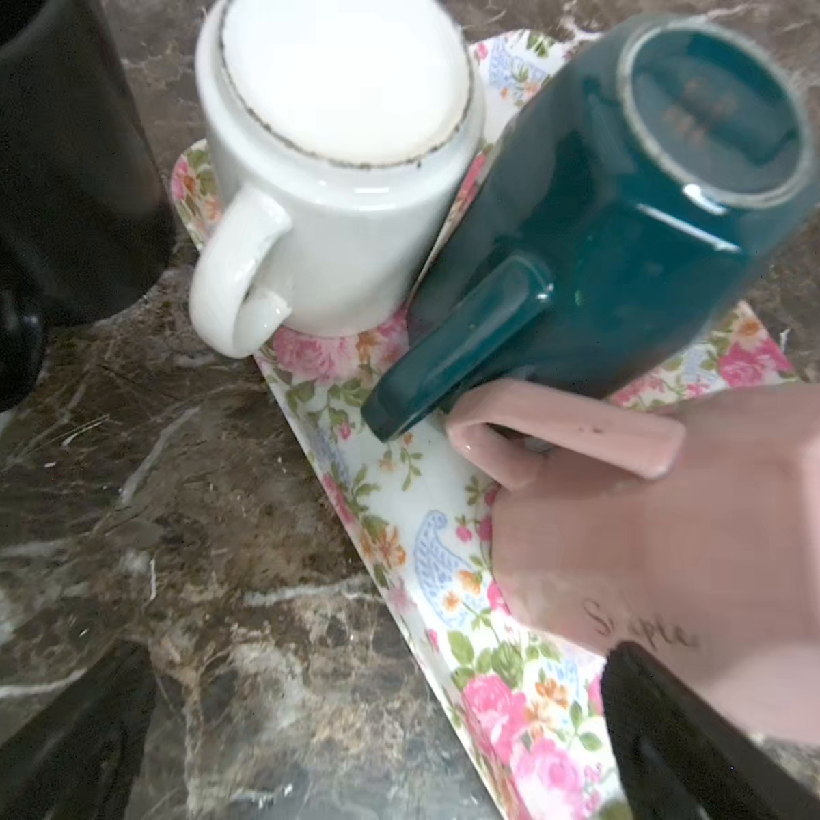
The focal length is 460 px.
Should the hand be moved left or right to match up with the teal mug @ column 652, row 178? right
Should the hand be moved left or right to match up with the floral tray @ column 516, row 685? right
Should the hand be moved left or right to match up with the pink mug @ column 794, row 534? right
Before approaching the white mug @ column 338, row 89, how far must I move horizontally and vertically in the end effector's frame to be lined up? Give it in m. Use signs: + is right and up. -0.008, 0.104
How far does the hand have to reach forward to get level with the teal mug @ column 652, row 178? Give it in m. 0.038
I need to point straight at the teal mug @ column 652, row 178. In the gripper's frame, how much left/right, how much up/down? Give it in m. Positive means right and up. 0.056, 0.086
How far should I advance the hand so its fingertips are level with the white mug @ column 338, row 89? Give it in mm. 82
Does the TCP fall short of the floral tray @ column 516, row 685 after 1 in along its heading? Yes.
